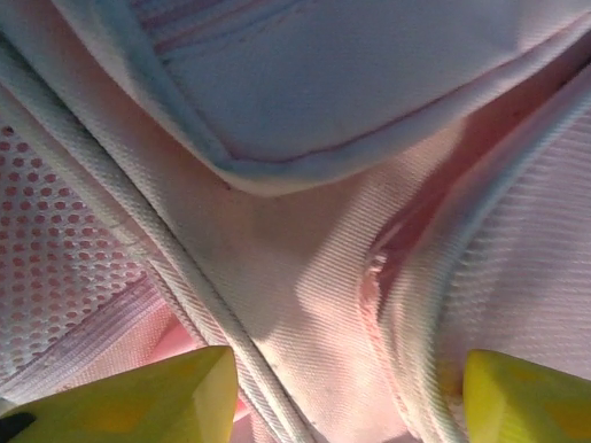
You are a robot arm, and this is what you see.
Relative to the claw's center line in the wrist camera, how far up or down is the bag at (321, 106)? A rough figure will do. Say it as you would aloud.
Five centimetres up

